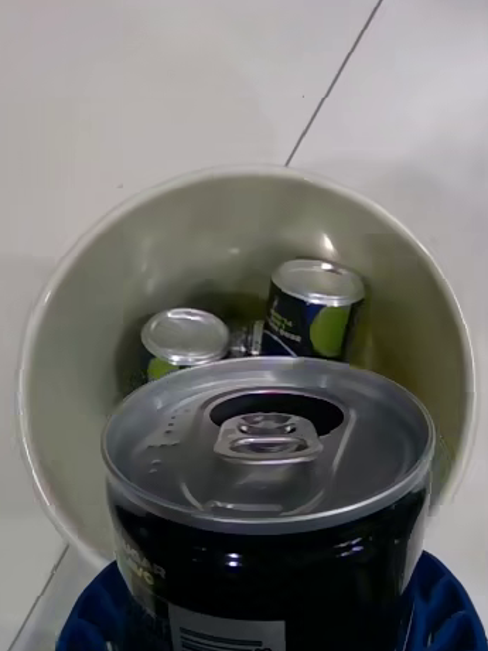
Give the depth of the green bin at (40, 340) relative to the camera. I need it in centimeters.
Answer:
25.9 centimeters.
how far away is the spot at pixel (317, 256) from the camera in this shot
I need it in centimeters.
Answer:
32.8 centimeters.
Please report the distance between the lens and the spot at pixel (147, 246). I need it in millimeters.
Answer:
310 millimeters.
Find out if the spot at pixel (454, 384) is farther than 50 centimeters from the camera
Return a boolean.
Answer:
False
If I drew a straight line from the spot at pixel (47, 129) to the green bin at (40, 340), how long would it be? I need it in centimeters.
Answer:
37.2 centimeters.
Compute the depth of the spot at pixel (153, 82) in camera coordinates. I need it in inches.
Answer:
22.4 inches.
